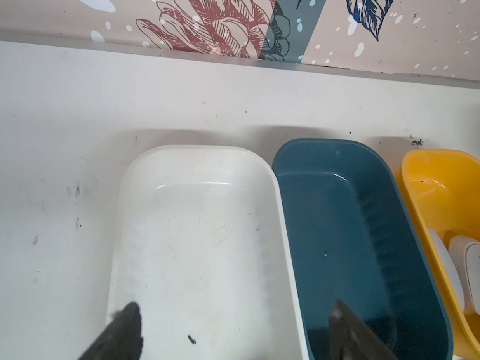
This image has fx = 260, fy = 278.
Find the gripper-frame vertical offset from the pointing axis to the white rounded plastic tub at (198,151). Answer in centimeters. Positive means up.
-3.3
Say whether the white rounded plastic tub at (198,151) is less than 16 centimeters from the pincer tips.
No
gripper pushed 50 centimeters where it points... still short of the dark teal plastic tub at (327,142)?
No
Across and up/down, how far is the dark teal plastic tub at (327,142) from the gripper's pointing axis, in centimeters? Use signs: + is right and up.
(12.1, -4.2)
